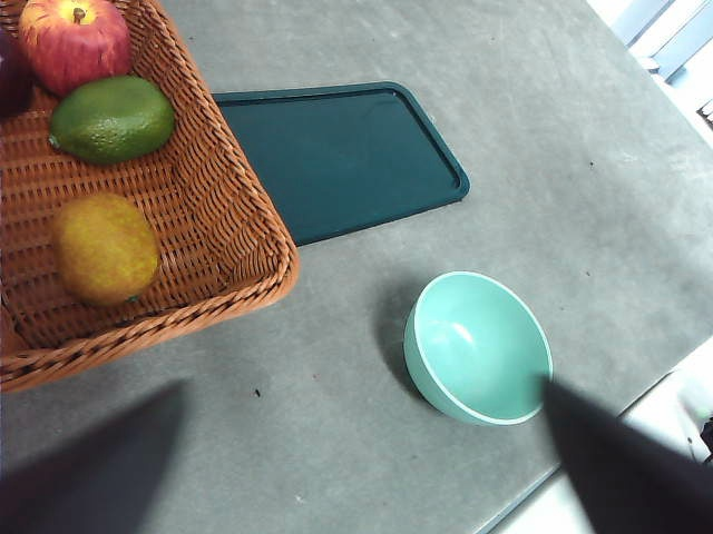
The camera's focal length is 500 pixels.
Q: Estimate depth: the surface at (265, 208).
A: Somewhere near 33.7 cm.
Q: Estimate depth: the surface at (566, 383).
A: Somewhere near 46.2 cm.
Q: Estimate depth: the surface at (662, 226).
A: Somewhere near 66.9 cm.
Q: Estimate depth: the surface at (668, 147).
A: Somewhere near 80.0 cm.
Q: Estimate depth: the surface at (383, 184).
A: Somewhere near 48.9 cm.
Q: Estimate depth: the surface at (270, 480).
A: Somewhere near 31.8 cm.
